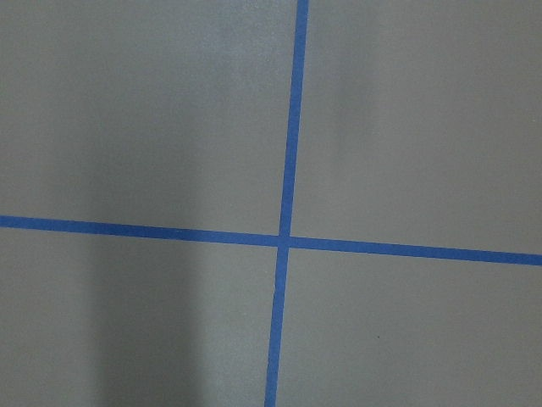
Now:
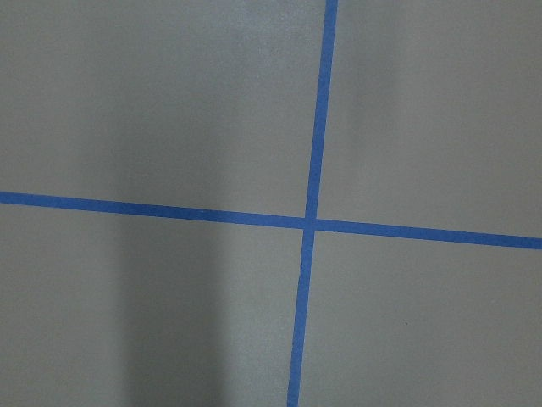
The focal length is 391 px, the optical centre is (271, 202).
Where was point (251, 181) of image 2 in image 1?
[226, 201]
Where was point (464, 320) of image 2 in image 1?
[434, 333]
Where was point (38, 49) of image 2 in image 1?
[12, 72]
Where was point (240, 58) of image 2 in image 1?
[214, 82]
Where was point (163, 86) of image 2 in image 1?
[137, 109]
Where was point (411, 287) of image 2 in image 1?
[382, 301]
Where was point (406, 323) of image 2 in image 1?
[379, 337]
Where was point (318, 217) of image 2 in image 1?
[291, 235]
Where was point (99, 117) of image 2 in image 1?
[74, 139]
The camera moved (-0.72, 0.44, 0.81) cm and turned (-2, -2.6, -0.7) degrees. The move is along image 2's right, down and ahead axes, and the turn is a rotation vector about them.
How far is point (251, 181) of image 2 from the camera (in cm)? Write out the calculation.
Same point in image 1: (226, 201)
Lens distortion: small
With the camera's turn undone = (226, 201) rotated by (2, 2.6, 0.7) degrees = (244, 187)
Parallax in x = 244 - 251 = -7 px, too small to triangulate
Depth: about 33.5 cm
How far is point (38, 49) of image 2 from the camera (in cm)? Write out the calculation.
Same point in image 1: (12, 72)
Lens distortion: small
With the camera's turn undone = (12, 72) rotated by (2, 2.6, 0.7) degrees = (35, 58)
Parallax in y = 58 - 49 = 9 px, too small to triangulate
Depth: about 32.9 cm
